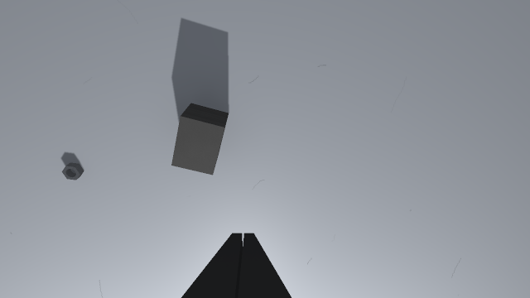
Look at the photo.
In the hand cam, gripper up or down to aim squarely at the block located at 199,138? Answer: up
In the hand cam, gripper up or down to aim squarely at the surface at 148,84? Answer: up
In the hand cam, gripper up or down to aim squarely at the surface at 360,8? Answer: up
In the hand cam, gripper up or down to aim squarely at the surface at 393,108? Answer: up
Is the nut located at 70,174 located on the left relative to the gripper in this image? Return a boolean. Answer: true
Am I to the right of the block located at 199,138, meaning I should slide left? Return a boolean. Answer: true
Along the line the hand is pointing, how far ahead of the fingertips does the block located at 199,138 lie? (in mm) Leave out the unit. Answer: 83
